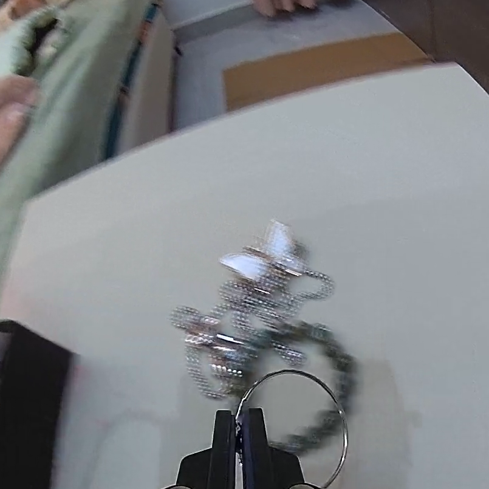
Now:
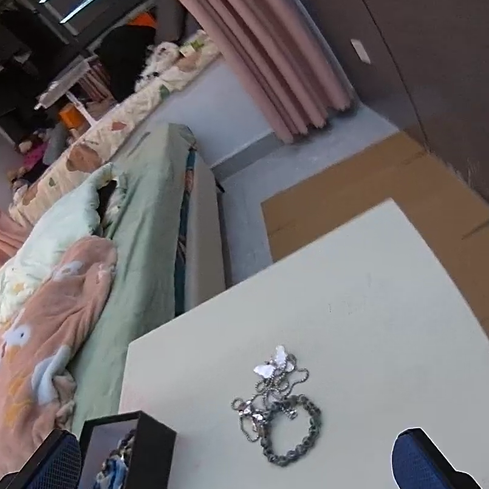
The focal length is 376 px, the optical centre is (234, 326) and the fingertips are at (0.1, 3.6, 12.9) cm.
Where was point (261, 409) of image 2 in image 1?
[234, 338]
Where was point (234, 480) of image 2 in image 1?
[172, 468]
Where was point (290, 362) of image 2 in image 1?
[295, 258]
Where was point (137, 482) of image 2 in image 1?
[4, 445]
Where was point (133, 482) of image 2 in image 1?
out of view
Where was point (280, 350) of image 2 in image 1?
[278, 232]
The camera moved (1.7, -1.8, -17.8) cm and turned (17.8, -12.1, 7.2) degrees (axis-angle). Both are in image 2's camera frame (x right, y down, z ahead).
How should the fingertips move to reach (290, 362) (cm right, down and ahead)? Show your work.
In image 1: (295, 258)
Lens distortion: small
With the camera's turn undone = (295, 258) rotated by (-17.8, 12.1, -7.2) degrees = (378, 363)
Disparity in x = 378 − 290 = 88 px
Pixels from centre = 378 − 234 = 144 px
Depth = (focal length × move right − pixels from centre × move ahead) ÷ disparity = (376 × 1.7 − 144 × (-17.8)) ÷ 88 = (639.2 − (-2563.2)) ÷ 88 = 3202.4 ÷ 88 = 36.4 cm
Right of the camera = (x − centre x) × depth ÷ focal length = (290 − 234) × 36.4 ÷ 376 = 5.4 cm
Down from the camera = (y − centre y) × depth ÷ focal length = (362 − 326) × 36.4 ÷ 376 = 3.5 cm
From the fingertips = (right, down, depth) − fingertips = (5.4, 3.5, 36.4) − (0.1, 3.6, 12.9) = (5.3, -0.1, 23.5) cm
If I closed now, would that point be between the fingertips? no
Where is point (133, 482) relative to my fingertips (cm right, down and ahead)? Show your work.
In image 1: out of view, so can't triangulate
Depth by eye ≈ 33.4 cm
Right of the camera ≈ -9.8 cm
Down from the camera ≈ 15.2 cm
From the fingertips = (right, down, depth) − fingertips = (-9.8, 15.2, 33.4) − (0.1, 3.6, 12.9) = (-9.9, 11.6, 20.5) cm
If I closed now, would that point be between the fingertips? no
